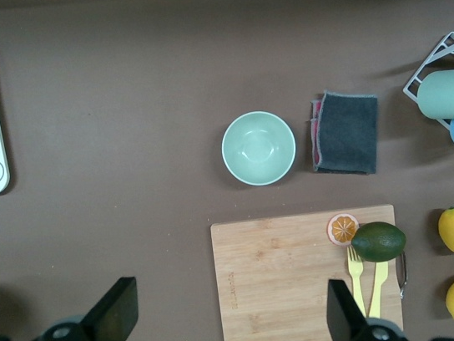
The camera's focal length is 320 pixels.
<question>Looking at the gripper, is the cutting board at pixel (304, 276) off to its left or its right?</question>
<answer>right</answer>
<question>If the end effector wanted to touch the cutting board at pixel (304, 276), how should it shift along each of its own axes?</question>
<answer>10.0 cm to the right / 17.9 cm down / 39.7 cm forward</answer>
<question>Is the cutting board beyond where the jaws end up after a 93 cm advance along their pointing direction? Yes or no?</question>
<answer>No</answer>
